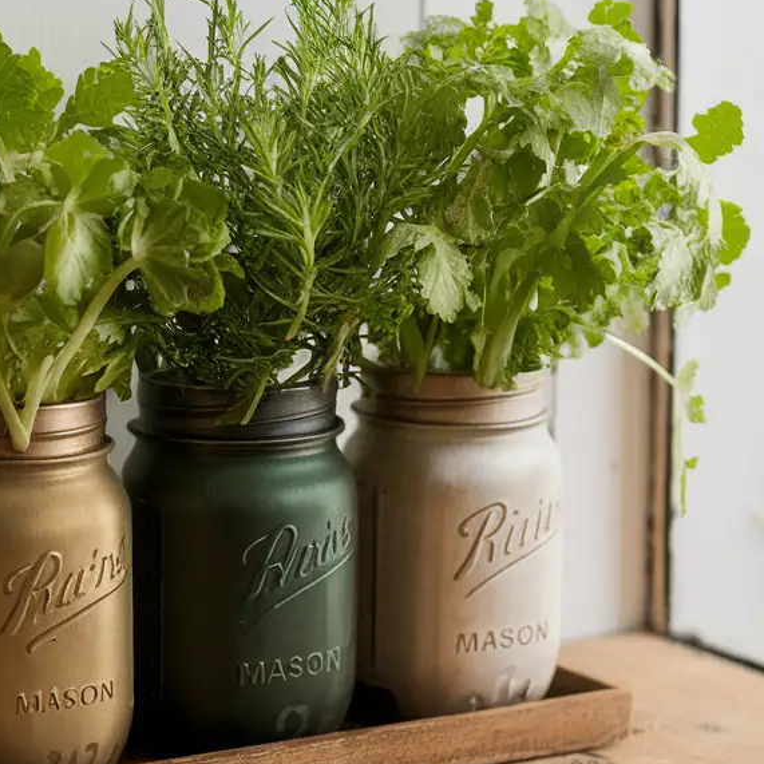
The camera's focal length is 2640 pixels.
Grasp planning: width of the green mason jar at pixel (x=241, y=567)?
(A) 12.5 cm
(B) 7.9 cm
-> (B) 7.9 cm
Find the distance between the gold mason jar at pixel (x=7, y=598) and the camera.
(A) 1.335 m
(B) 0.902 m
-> (B) 0.902 m
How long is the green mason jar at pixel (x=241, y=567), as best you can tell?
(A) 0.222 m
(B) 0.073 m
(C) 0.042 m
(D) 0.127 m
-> (D) 0.127 m
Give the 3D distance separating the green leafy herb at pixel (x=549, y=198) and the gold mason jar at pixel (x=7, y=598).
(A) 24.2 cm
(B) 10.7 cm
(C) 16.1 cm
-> (A) 24.2 cm
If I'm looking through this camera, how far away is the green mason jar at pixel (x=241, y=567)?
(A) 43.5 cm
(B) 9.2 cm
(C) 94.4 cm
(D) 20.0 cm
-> (C) 94.4 cm
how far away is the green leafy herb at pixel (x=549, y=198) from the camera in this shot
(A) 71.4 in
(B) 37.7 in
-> (B) 37.7 in
